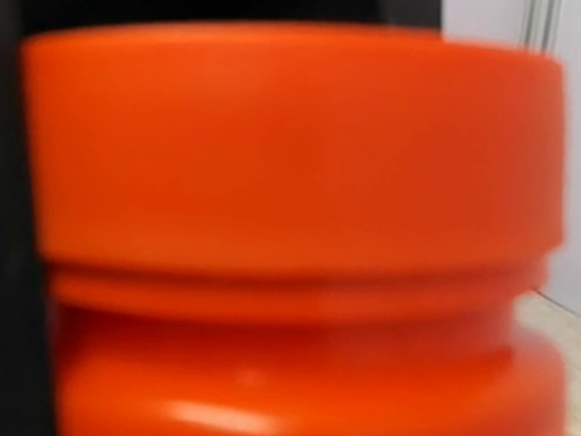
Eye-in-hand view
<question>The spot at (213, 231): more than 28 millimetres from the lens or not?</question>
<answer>yes</answer>
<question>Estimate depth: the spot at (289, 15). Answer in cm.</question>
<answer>10.0</answer>
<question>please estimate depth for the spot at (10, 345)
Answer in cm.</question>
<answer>5.0</answer>
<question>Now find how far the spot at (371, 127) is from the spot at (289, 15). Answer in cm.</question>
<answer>5.5</answer>
